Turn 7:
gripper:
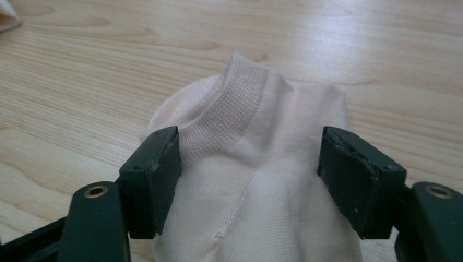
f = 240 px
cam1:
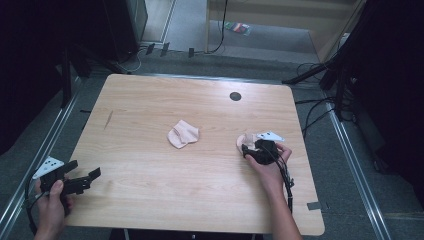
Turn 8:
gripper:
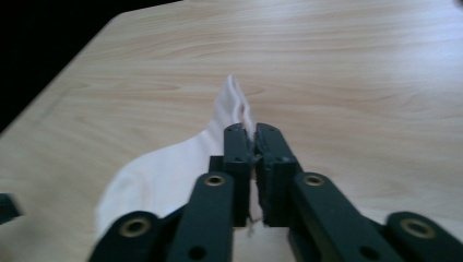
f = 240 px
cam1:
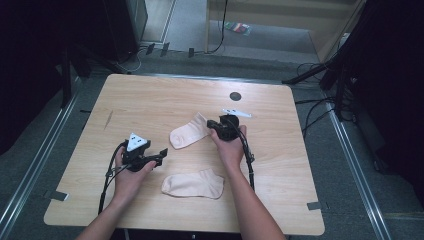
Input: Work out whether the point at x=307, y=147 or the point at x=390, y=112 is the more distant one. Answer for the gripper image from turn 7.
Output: point at x=390, y=112
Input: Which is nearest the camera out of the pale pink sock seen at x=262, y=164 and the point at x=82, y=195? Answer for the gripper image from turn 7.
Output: point at x=82, y=195
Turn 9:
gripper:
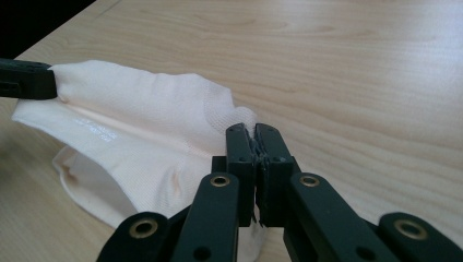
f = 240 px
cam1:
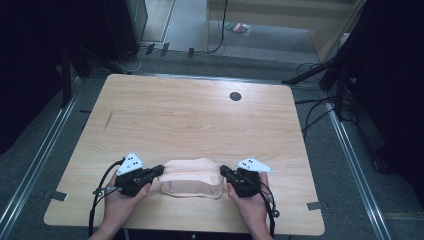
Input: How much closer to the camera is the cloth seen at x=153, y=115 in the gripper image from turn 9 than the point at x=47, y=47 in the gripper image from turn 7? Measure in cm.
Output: 3.1
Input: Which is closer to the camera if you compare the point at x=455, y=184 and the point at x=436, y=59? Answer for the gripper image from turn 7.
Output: point at x=455, y=184
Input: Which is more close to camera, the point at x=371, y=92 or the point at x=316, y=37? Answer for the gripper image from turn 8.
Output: point at x=371, y=92
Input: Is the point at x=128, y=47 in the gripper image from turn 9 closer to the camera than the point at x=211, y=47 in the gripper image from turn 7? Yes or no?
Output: no
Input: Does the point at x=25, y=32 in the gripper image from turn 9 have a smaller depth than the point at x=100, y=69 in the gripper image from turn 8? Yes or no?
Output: no
